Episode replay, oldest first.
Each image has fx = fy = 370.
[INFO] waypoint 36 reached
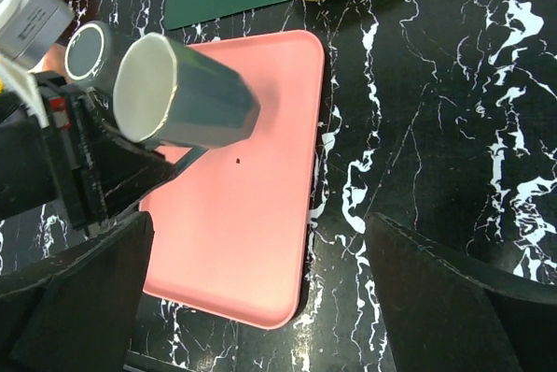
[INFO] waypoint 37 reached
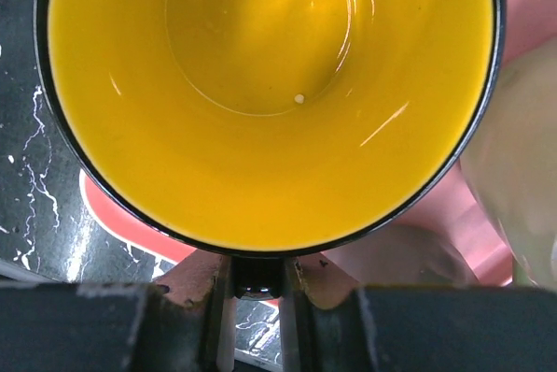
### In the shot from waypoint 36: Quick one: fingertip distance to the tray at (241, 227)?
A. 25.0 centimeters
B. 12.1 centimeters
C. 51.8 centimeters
A

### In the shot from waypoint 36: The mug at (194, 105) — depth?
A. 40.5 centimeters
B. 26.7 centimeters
B

